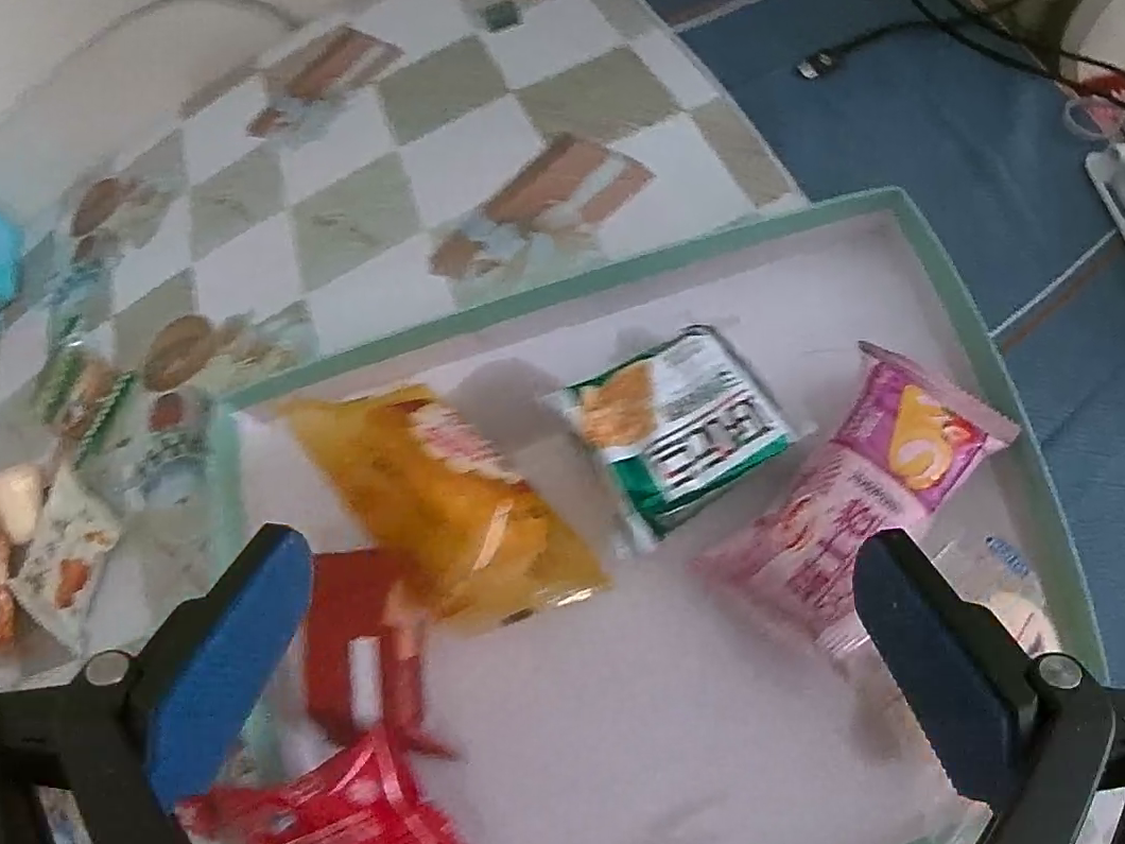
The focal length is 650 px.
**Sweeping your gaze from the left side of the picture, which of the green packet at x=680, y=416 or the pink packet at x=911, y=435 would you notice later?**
The pink packet

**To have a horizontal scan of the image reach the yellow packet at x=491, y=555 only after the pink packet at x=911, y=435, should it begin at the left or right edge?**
Right

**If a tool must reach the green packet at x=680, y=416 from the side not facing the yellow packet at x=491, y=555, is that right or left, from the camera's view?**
Right

